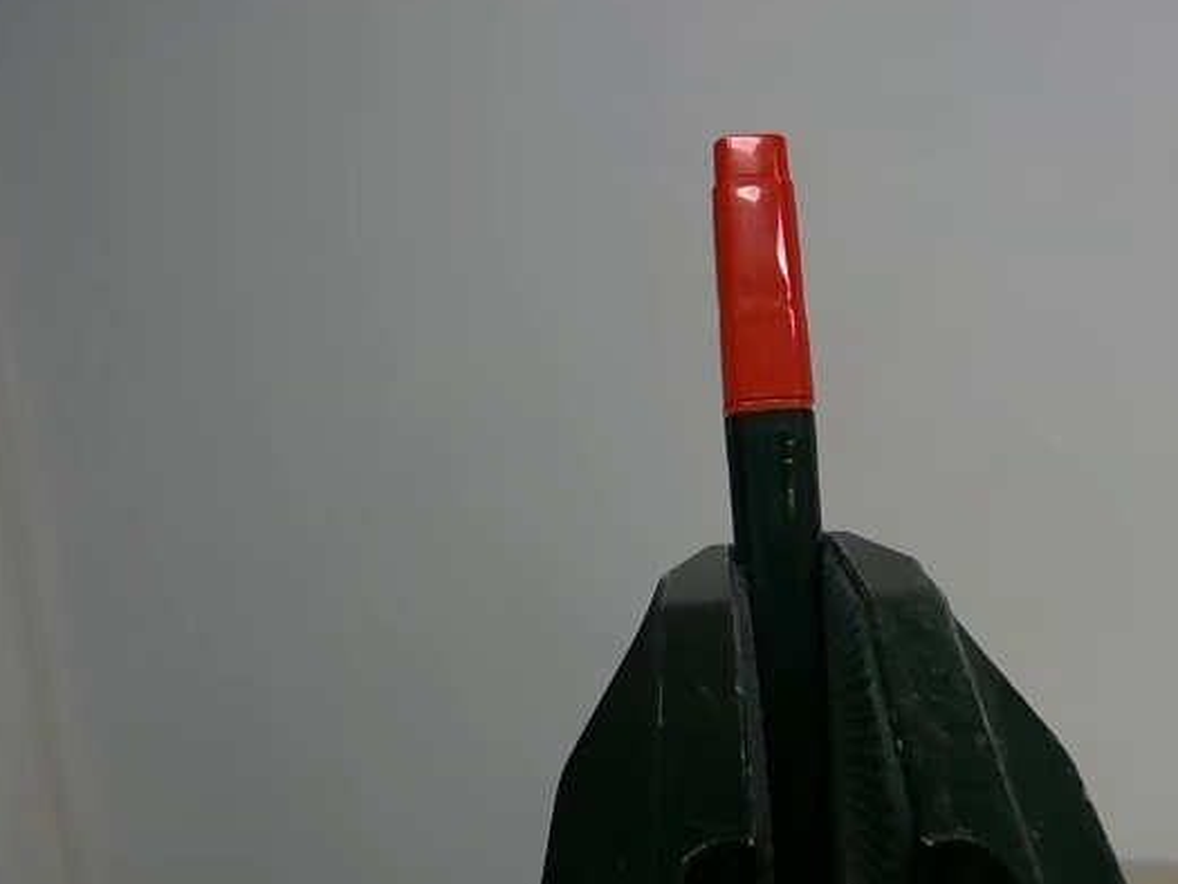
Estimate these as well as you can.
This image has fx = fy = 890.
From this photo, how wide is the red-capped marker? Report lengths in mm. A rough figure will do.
10 millimetres
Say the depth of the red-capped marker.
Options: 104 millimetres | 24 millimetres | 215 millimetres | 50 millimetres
104 millimetres
